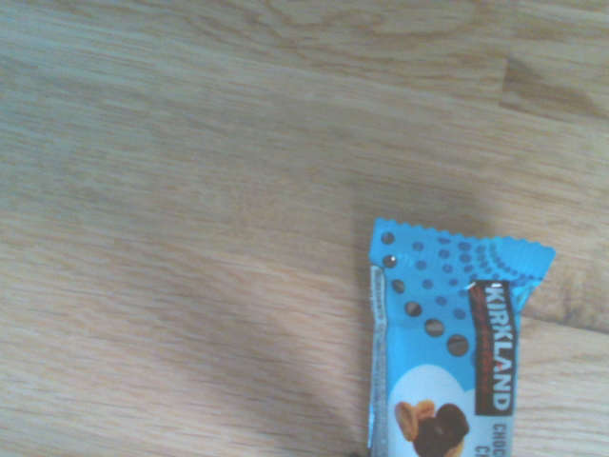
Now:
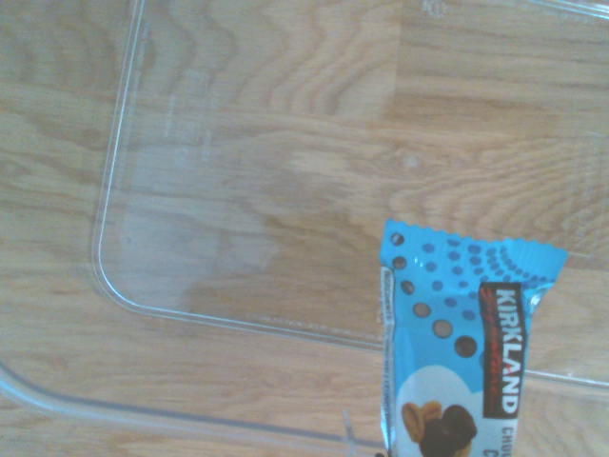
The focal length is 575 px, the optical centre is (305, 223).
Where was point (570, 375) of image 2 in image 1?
out of view
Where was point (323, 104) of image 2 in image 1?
out of view
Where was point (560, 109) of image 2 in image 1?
out of view
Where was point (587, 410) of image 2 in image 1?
out of view
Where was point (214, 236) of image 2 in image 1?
out of view
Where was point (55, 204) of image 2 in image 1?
out of view
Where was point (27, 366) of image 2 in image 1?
out of view
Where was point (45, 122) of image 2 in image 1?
out of view
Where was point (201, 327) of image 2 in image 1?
out of view
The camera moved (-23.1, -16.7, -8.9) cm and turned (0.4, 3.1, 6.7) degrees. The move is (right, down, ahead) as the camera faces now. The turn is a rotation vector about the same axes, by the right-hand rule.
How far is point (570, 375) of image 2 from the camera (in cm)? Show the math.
Match in image 1: out of view, so can't triangulate
Depth by eye ≈ 23.2 cm
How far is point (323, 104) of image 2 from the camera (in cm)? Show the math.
Match in image 1: out of view, so can't triangulate
Depth by eye ≈ 22.8 cm
